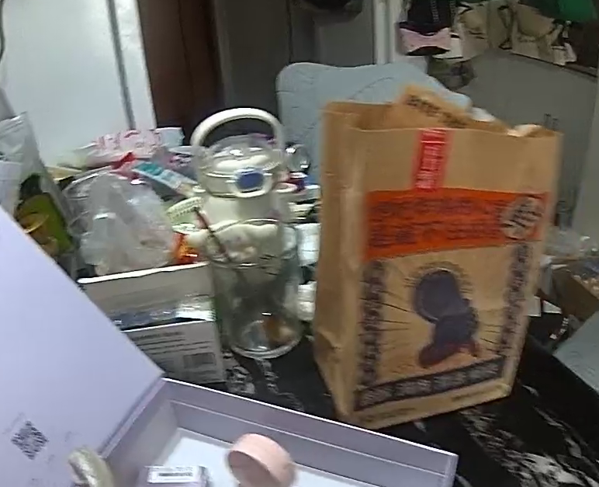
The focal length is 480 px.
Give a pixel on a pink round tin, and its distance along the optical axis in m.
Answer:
(264,468), 0.276 m

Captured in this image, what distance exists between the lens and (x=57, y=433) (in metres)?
0.26

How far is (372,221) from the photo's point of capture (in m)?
0.27

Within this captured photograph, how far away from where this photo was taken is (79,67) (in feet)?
2.69

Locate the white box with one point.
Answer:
[440,468]

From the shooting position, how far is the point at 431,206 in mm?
277

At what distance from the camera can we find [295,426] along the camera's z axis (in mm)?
308

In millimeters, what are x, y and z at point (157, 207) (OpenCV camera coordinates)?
(-139, -39, 458)

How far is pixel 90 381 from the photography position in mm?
297

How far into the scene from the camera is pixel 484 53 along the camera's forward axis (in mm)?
2051

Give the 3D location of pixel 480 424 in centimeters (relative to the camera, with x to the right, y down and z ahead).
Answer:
(15.0, 14.2, 35.0)

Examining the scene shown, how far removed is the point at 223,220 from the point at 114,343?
186mm

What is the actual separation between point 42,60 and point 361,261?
80.7 cm

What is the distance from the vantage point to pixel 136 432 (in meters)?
0.31

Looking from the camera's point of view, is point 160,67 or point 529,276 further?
point 160,67

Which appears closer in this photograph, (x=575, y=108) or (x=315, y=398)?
(x=315, y=398)

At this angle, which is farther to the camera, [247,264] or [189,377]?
[247,264]

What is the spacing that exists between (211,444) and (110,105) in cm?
76.4

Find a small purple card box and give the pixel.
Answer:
[175,483]

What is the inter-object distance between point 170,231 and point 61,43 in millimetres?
601

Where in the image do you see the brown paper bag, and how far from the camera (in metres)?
[432, 269], 0.300 metres
